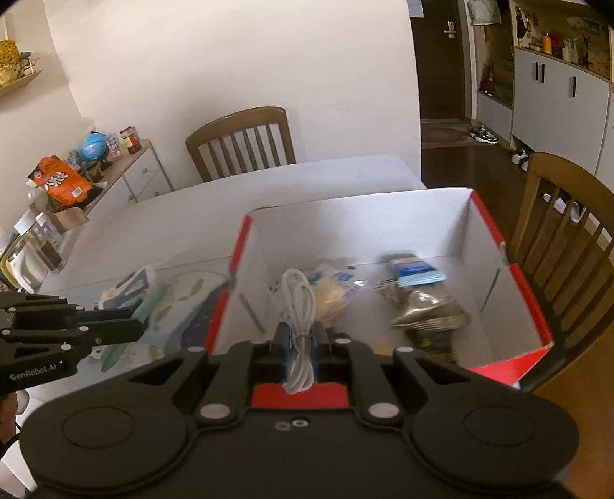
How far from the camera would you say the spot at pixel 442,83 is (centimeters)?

The spot at pixel 442,83 sits about 220.8 centimeters away.

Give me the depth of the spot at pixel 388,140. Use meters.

I'd estimate 1.219 meters.

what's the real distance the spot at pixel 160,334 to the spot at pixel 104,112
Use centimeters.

~135.0 centimeters

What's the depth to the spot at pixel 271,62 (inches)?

That's 38.2 inches.

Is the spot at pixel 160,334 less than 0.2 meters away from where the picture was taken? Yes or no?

no

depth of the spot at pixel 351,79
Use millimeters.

I'd estimate 1022 millimeters.

